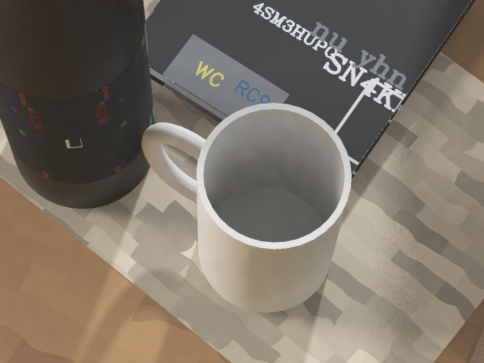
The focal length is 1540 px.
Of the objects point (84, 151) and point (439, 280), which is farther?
point (439, 280)

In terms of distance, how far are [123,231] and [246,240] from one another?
5.29 inches

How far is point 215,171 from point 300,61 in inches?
4.11

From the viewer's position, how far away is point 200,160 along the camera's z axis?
694mm

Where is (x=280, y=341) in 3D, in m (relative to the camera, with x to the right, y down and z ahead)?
(0.020, 0.081, 0.783)

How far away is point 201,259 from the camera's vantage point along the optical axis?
0.780 metres

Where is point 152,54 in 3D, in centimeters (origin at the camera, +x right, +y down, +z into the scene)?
(-4.8, -6.7, 81.7)

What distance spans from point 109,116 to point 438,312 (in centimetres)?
20.9

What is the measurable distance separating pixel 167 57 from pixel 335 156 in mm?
146

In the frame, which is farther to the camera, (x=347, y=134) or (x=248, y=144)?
(x=347, y=134)

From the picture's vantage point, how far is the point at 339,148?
0.698 m

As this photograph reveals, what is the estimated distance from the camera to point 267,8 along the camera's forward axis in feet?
2.713

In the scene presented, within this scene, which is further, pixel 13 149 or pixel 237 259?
pixel 13 149

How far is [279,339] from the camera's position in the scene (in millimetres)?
784

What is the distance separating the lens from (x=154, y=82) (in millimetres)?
829

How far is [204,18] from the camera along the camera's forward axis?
0.824 metres

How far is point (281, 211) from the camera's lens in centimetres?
80.2

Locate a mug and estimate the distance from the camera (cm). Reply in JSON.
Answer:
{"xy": [261, 198], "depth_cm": 80.4}
